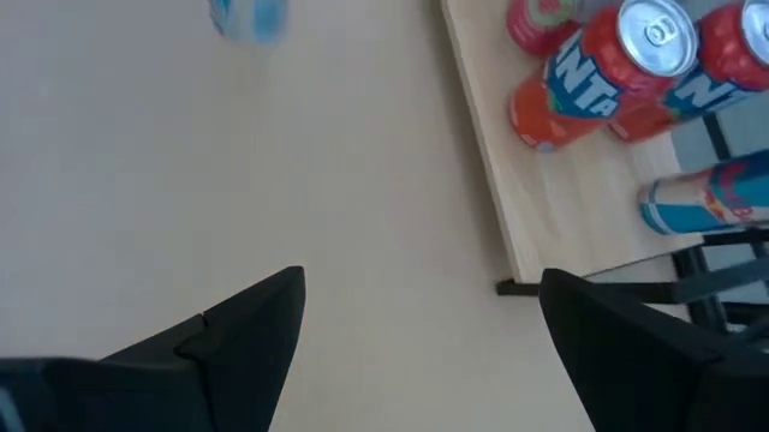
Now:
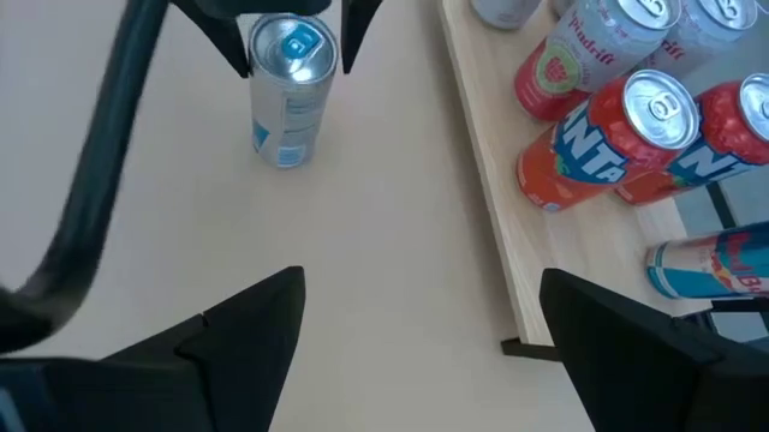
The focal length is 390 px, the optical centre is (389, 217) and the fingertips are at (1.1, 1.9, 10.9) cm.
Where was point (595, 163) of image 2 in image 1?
[588, 96]
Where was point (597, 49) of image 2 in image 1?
out of view
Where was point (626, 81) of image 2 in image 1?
[621, 5]
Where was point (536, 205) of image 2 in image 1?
[529, 146]
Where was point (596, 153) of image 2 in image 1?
[589, 84]
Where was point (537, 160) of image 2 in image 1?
[529, 97]
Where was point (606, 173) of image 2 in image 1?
[599, 106]
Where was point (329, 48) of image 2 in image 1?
out of view
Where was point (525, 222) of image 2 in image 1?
[518, 164]
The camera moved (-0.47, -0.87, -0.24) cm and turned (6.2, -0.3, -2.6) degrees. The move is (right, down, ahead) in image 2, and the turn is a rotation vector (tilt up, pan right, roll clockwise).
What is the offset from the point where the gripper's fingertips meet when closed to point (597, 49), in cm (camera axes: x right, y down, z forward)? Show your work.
Match in image 1: out of view, so can't triangulate
Estimated depth ≈ 27.6 cm
Right of the camera ≈ 14.9 cm
Down from the camera ≈ -12.0 cm
Offset = (right, down, depth) − fingertips = (14.9, -12.0, 27.6) − (1.1, 1.9, 10.9) = (13.8, -13.9, 16.7) cm
Would closing now pinch that exact spot? no
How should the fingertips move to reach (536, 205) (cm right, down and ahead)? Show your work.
Match in image 1: (529, 146)
Lens distortion: small
With the camera's turn undone = (529, 146) rotated by (-6.2, 0.3, 2.6) degrees = (532, 195)
Parallax in y = 195 − 205 = -10 px
Pixels from centre = 195 − 217 = -22 px
Depth = (focal length × move down − pixels from centre × move ahead) ÷ parallax = (390 × (-0.87) − (-22) × (-0.24)) ÷ (-10) = (-339.3 − 5.28) ÷ (-10) = -344.58 ÷ (-10) = 34.5 cm
Right of the camera = (x − centre x) × depth ÷ focal length = (536 − 389) × 34.5 ÷ 390 = 13.0 cm
Down from the camera = (y − centre y) × depth ÷ focal length = (205 − 217) × 34.5 ÷ 390 = -1.1 cm
Offset = (right, down, depth) − fingertips = (13.0, -1.1, 34.5) − (1.1, 1.9, 10.9) = (11.9, -3.0, 23.6) cm
Would closing now pinch that exact spot? no
